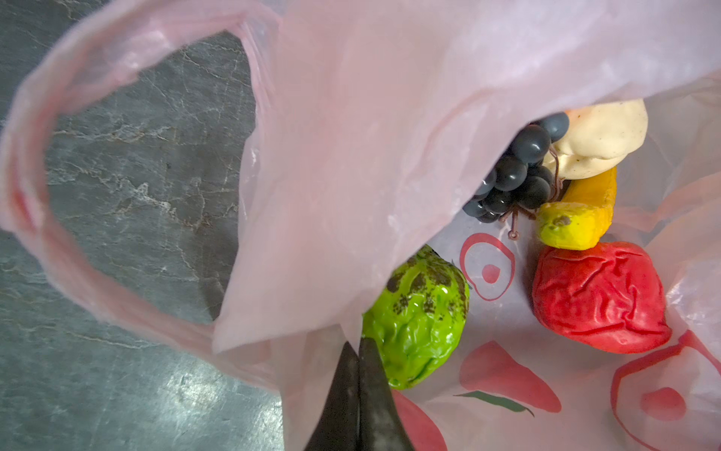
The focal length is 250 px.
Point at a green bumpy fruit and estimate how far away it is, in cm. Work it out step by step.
Pixel: (414, 321)
Opposite edges: (381, 294), (453, 350)
Size in the image = √((453 − 381)² + (350 − 294)²) = 91 px
True size ≈ 4.0 cm
Distance from the camera = focal length × true size / size in the image = 250 × 4.0 / 91 = 11.0 cm
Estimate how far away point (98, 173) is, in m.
0.131
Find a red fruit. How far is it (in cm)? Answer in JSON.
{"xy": [599, 299], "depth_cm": 15.3}
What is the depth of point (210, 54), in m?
0.154
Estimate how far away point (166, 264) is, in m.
0.134
